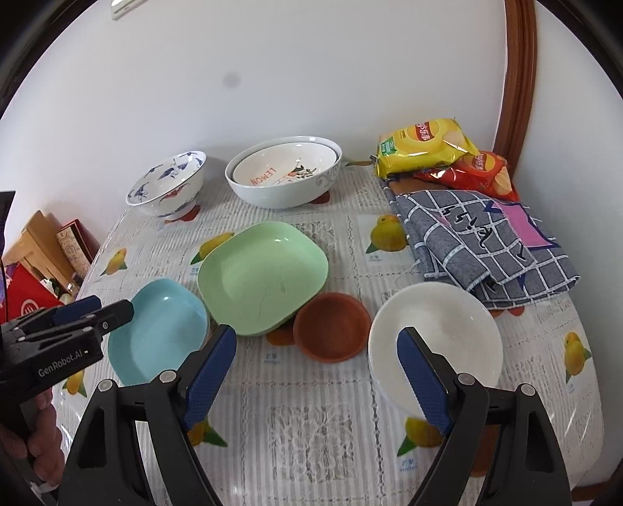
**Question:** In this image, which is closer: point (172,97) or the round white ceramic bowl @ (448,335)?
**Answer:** round white ceramic bowl @ (448,335)

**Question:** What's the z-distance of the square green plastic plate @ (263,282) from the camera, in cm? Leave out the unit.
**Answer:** 29

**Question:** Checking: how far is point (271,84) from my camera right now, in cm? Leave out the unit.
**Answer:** 36

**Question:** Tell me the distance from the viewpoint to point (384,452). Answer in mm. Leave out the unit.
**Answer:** 159

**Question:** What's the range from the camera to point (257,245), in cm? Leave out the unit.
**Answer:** 32

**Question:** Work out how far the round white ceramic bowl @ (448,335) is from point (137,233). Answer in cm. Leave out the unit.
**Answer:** 55

